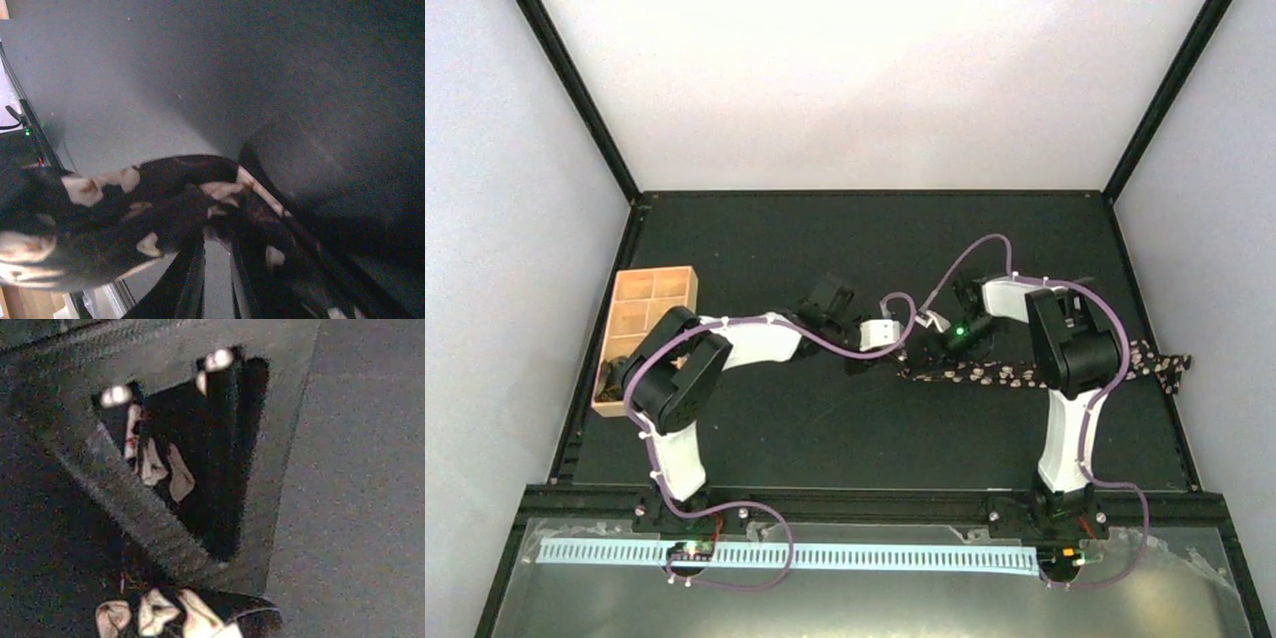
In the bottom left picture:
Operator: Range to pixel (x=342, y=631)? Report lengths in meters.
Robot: 0.16 m
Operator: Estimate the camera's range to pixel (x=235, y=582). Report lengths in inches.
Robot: 6 in
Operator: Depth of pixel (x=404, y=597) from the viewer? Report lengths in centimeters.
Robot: 16 cm
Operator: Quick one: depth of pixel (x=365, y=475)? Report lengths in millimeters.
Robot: 182 mm
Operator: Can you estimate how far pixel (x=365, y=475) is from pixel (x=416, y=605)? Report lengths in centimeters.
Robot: 4 cm
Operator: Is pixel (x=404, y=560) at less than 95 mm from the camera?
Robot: No
